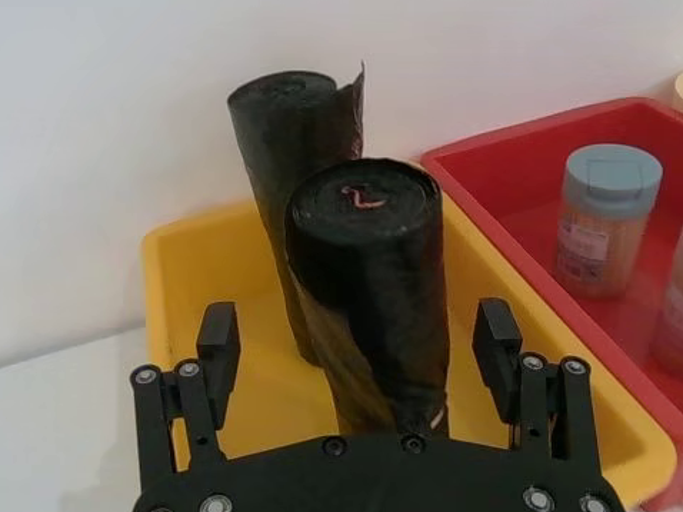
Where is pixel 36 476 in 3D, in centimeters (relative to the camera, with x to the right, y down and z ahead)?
(-16.7, 12.1, 30.6)

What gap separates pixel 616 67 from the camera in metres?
0.430

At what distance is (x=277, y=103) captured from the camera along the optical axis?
0.798ft

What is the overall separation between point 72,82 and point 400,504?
285 millimetres

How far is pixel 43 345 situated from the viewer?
0.391m

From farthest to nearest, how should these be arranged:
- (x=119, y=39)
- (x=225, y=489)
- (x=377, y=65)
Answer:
1. (x=377, y=65)
2. (x=119, y=39)
3. (x=225, y=489)

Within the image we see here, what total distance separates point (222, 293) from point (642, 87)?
14.57 inches

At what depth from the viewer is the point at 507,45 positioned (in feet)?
1.264

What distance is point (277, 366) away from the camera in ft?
1.154

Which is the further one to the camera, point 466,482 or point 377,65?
point 377,65

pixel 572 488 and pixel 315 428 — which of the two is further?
pixel 315 428

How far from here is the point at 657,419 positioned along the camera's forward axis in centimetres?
22.6

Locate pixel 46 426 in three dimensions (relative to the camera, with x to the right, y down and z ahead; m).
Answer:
(-0.175, 0.102, 0.333)

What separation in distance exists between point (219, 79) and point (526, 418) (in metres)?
0.264

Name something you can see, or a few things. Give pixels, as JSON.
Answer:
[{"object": "garbage bag", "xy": [373, 275]}]

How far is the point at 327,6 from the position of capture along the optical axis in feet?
1.080

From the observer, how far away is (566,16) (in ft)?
1.276

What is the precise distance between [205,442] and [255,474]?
0.031 metres
